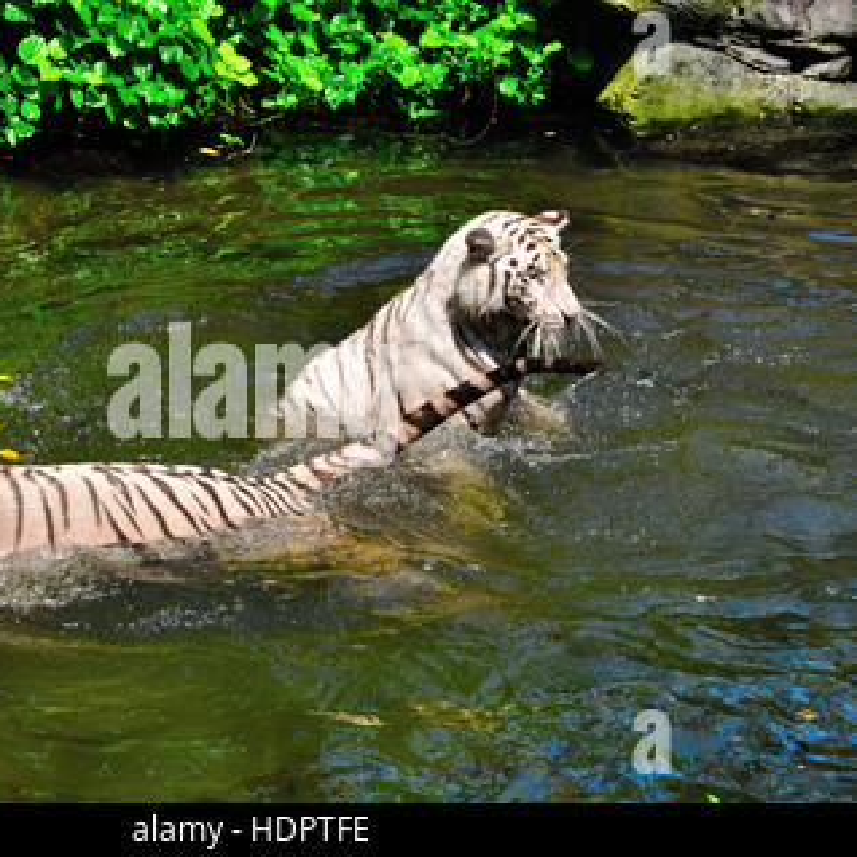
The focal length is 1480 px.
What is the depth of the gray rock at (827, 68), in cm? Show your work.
Opposite edges: (801, 74), (852, 60)
Physical size: about 36.5 cm
Size in pixels = sqrt((852 - 801)^2 + (74 - 60)^2) = 53 px
Depth = focal length * physical size / size in pixels = 1480 * 36.5 / 53 = 1019.2 cm
